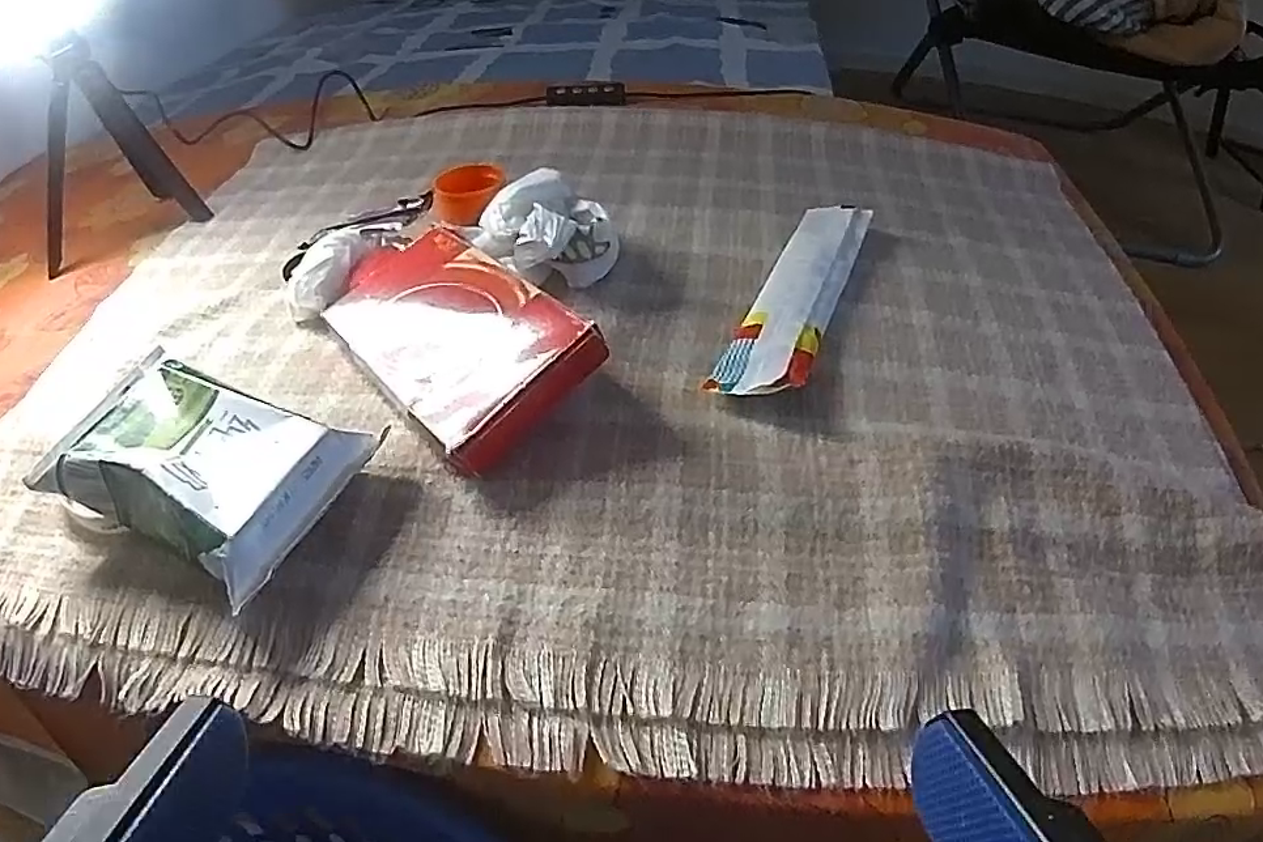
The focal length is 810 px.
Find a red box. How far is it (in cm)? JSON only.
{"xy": [454, 336], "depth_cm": 33.3}
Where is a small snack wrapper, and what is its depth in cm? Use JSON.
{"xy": [186, 460], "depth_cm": 29.2}
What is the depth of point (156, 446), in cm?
29.6
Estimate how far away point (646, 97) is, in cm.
64.1
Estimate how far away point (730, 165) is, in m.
0.510
